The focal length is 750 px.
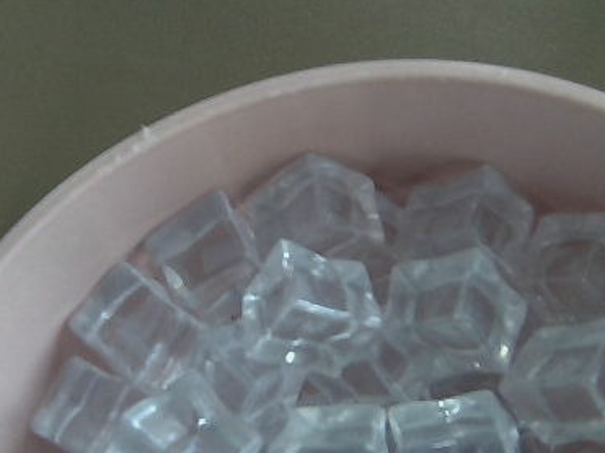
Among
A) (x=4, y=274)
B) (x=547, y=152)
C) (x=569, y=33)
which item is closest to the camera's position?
(x=4, y=274)

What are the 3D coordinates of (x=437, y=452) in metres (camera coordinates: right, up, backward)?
(0.029, -0.048, -0.161)

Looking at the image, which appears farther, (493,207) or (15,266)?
(493,207)

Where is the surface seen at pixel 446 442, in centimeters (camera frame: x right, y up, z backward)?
(3.1, -4.6, -16.1)

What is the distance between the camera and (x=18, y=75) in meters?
0.25

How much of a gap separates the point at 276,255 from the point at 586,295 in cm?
7.1

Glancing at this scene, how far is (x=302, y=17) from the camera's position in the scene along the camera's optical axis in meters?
0.25

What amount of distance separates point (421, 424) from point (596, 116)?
0.07 metres

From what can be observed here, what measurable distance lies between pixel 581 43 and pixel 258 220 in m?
0.14

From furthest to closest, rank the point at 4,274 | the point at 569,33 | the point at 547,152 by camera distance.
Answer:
the point at 569,33, the point at 547,152, the point at 4,274

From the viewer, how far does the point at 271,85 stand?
0.14m

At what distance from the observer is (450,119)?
15.7cm

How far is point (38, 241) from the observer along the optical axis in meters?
0.14

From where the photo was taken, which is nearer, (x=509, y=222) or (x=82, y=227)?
(x=82, y=227)

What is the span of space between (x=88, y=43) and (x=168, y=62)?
2.7 cm

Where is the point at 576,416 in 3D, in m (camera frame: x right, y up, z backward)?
(0.058, -0.041, -0.161)

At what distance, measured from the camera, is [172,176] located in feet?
0.51

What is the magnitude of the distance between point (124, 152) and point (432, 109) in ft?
0.20

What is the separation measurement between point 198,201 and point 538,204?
7.9 cm

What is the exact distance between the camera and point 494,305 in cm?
16.9

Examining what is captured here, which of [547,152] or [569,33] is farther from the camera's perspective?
[569,33]

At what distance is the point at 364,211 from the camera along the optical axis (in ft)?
0.58

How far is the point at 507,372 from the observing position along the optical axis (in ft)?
0.55
